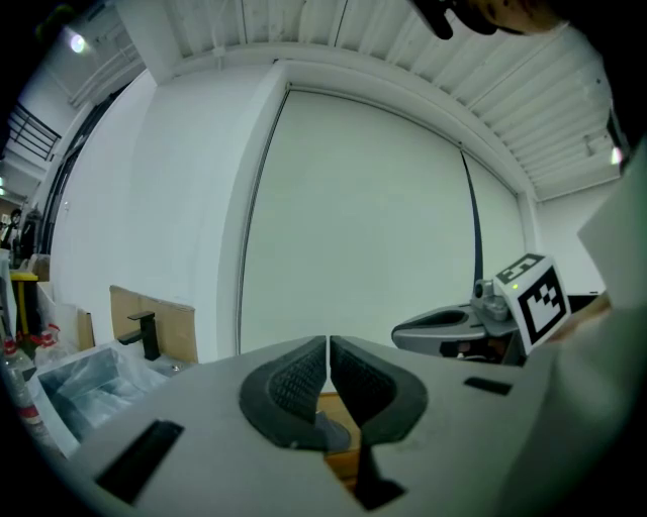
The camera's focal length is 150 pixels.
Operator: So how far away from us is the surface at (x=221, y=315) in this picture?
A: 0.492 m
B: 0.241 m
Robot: A: 0.492 m
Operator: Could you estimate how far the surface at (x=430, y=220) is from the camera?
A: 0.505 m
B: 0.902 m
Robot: B: 0.902 m
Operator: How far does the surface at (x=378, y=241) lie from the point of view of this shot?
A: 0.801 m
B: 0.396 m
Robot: A: 0.801 m
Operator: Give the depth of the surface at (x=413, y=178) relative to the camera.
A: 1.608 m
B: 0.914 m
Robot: B: 0.914 m
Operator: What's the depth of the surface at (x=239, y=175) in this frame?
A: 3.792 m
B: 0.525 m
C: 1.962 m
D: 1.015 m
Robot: B: 0.525 m
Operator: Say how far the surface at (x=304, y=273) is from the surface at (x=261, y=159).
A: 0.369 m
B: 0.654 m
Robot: B: 0.654 m
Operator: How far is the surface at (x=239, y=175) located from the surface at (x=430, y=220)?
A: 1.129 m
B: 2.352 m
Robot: A: 1.129 m
